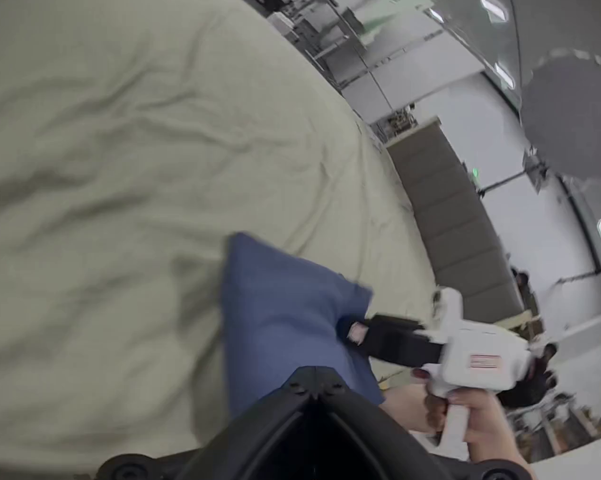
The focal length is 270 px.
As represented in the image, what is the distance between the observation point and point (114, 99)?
201mm

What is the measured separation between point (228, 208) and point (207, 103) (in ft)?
0.535

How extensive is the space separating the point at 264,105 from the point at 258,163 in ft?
0.559

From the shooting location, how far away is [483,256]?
1028 mm

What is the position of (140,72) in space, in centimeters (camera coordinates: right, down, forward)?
(-18.7, -19.4, 23.8)

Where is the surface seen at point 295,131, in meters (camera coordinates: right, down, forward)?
(-0.012, -0.216, 0.505)

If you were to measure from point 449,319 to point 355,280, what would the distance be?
0.664ft

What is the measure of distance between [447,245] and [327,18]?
213.07 inches

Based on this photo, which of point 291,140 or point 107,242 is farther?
point 291,140

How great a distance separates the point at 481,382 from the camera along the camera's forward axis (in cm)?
22.2

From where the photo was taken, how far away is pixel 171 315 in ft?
0.586

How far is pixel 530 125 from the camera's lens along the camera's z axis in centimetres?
114.8

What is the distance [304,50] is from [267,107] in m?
3.721

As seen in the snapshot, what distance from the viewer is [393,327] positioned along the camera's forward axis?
10.49 inches

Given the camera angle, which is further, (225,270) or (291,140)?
(291,140)

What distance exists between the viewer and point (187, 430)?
0.144 meters

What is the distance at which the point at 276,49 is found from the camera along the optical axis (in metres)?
0.686

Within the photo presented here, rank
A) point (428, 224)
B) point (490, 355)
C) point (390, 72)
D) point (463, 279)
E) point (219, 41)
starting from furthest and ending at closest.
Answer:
point (390, 72)
point (428, 224)
point (463, 279)
point (219, 41)
point (490, 355)

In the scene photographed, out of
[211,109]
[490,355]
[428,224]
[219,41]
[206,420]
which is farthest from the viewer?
[428,224]

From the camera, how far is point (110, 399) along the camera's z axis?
11.7cm

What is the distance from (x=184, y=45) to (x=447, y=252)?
1.242 metres

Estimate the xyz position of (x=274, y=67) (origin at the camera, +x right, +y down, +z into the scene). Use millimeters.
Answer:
(-71, -438, 593)

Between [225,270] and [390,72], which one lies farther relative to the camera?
[390,72]
